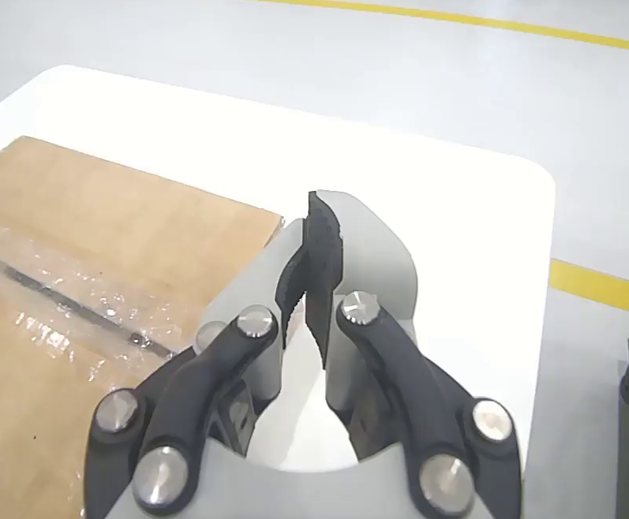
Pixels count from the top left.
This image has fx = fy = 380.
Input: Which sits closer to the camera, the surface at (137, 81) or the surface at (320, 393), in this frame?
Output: the surface at (320, 393)
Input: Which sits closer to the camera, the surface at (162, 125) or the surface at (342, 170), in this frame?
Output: the surface at (342, 170)
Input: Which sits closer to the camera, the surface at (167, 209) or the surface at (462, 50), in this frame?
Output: the surface at (167, 209)
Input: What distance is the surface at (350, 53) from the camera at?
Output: roughly 175.7 cm
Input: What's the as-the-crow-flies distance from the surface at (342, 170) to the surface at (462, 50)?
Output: roughly 161.7 cm
